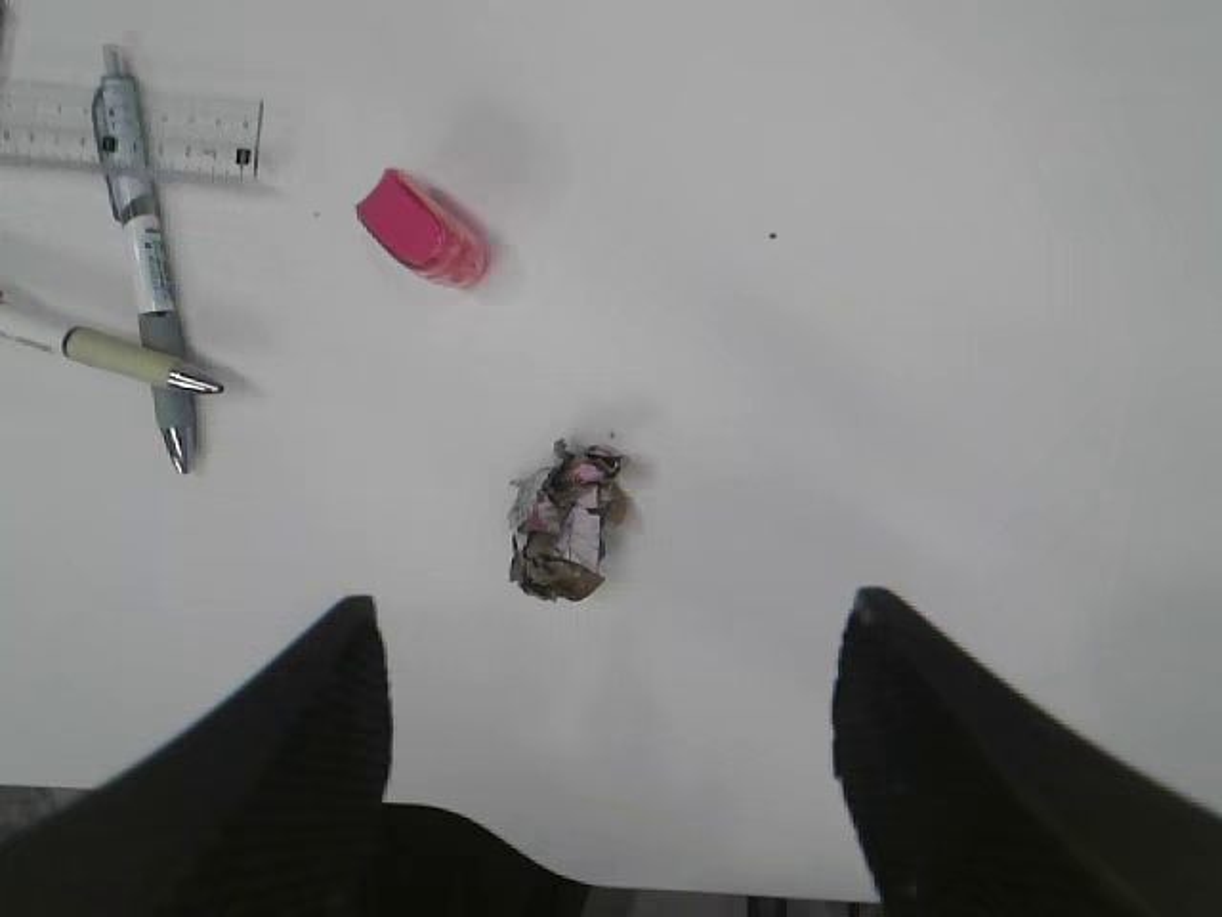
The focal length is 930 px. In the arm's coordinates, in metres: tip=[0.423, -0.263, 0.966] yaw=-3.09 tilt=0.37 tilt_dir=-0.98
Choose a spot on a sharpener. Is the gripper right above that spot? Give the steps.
Sharpener: pixel (424, 228)
Spot straight below the gripper: (708, 441)
Gap right in the picture ≈ -0.082 m
Gap up in the picture ≈ 0.065 m
Picture right, in the arm's axes = (cos(yaw), sin(yaw)) = (cos(-3.09), sin(-3.09)) = (-0.999, -0.052)
Picture up, in the arm's axes = (-sin(yaw), cos(yaw)) = (0.052, -0.999)
Move = gap right * picture right + gap up * picture up = -0.082 * (-0.999, -0.052) + 0.065 * (0.052, -0.999) = (0.085, -0.061) m
Goal = tip + move = (0.423, -0.263) + (0.085, -0.061) = (0.508, -0.324) m
Distance to move = sqrt(0.085^2 + (-0.061)^2) = 0.105 m
Lined up (within 0.02 m)? 0.105 >= 0.02, so no
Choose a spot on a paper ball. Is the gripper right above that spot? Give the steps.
Paper ball: pixel (564, 522)
Spot straight below the gripper: (708, 441)
Gap right in the picture ≈ -0.043 m
Gap up in the picture ≈ -0.023 m
Picture right, in the arm's axes = (cos(yaw), sin(yaw)) = (cos(-3.09), sin(-3.09)) = (-0.999, -0.052)
Picture up, in the arm's axes = (-sin(yaw), cos(yaw)) = (0.052, -0.999)
Move = gap right * picture right + gap up * picture up = -0.043 * (-0.999, -0.052) + (-0.023) * (0.052, -0.999) = (0.042, 0.025) m
Goal = tip + move = (0.423, -0.263) + (0.042, 0.025) = (0.465, -0.238) m
Distance to move = sqrt(0.042^2 + 0.025^2) = 0.049 m
Lined up (within 0.02 m)? 0.049 >= 0.02, so no
